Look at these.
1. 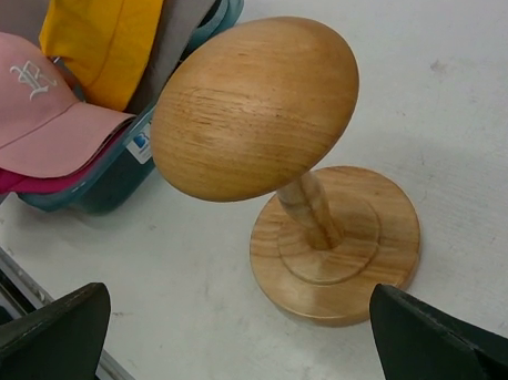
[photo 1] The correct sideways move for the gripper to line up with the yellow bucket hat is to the left.
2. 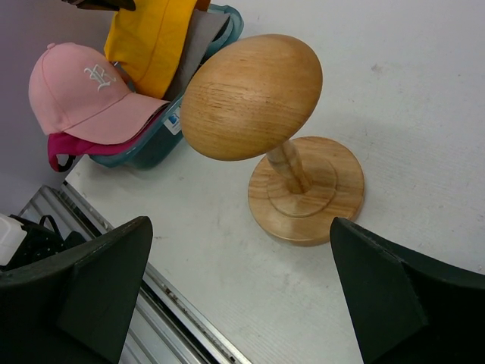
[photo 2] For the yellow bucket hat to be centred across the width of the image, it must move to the right.
